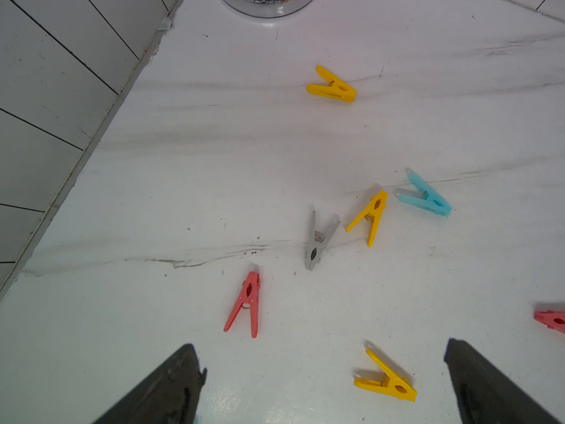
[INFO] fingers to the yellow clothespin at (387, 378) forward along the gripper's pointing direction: 3.2 inches.
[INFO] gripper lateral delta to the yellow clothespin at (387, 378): Right: 2.7 inches.
